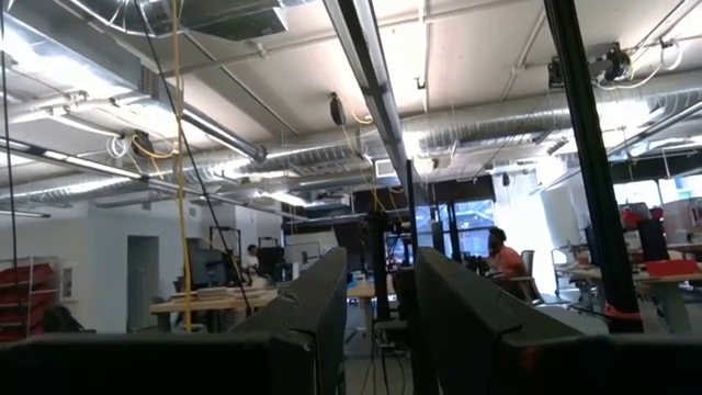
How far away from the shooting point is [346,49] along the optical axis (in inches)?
78.18

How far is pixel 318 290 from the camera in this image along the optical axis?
0.075 metres

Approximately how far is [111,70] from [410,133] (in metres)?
3.013

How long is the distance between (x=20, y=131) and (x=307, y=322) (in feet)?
16.510

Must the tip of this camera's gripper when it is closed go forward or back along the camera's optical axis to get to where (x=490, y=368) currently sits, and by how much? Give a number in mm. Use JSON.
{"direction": "back", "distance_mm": 47}

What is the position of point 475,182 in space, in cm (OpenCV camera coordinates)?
(180.5, -27.1, 526.8)

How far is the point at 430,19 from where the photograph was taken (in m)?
2.802

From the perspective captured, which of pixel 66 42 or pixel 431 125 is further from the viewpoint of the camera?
pixel 431 125

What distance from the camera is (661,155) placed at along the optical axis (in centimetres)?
479.4

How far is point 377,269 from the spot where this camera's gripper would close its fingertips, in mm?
1251

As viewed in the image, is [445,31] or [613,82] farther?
[613,82]

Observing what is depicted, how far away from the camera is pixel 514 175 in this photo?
16.930 ft

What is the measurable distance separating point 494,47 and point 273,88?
216.9 centimetres

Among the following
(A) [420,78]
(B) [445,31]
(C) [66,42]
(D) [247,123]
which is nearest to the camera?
(C) [66,42]

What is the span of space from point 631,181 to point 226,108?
17.559 feet

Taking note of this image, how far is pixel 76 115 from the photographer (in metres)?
3.652

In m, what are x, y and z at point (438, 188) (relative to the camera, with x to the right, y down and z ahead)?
(1.283, -0.194, 5.414)

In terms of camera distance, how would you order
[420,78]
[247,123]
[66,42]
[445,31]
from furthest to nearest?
[247,123]
[420,78]
[445,31]
[66,42]

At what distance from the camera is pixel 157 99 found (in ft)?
10.515

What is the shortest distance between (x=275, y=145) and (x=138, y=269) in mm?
2982

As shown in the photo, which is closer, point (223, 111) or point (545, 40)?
point (545, 40)

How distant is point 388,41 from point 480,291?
3298 millimetres

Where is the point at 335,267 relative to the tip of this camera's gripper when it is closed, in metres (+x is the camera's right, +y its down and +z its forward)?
(-0.015, -0.003, -0.021)

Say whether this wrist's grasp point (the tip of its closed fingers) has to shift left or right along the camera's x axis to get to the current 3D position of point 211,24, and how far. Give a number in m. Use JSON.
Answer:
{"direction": "left", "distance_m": 0.844}

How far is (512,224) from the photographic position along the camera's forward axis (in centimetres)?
496.9

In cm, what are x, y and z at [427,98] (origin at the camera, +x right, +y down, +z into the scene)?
(82.6, -115.7, 399.9)

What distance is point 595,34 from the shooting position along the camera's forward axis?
3.106 metres
